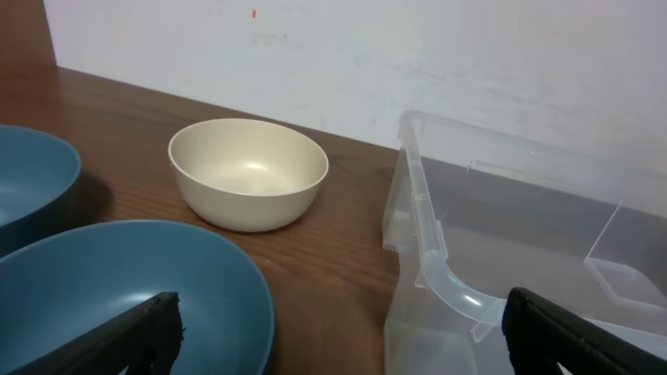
Prompt: Which direction should the gripper move sideways to give the blue bowl @ (81, 275) a wide berth?
Response: Right.

Prompt: relative to the camera, is the cream bowl @ (251, 167) farther or closer than the blue bowl @ (81, 275)?
Response: Farther.

Prompt: right or left: gripper position relative to the cream bowl @ (251, 167) in the photo?
Response: Right.

Prompt: To place the blue bowl @ (81, 275) at the cream bowl @ (251, 167), would a person move it down or up in the picture?
Response: Up.

